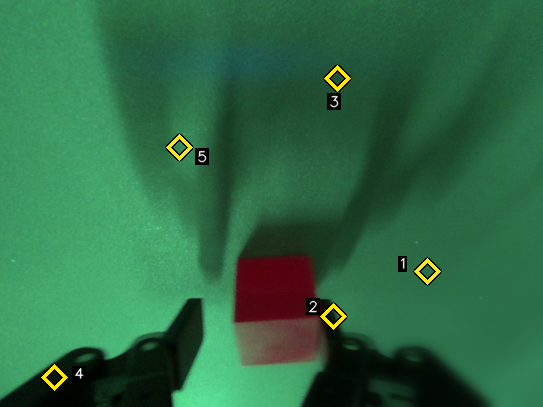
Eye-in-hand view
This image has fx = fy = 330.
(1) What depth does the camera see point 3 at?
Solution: About 0.109 m from the camera.
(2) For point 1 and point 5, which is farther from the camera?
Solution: It would be point 1.
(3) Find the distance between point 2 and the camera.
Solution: Around 0.138 m.
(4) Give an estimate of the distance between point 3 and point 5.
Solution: Around 0.061 m.
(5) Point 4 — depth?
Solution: It's 0.099 m away.
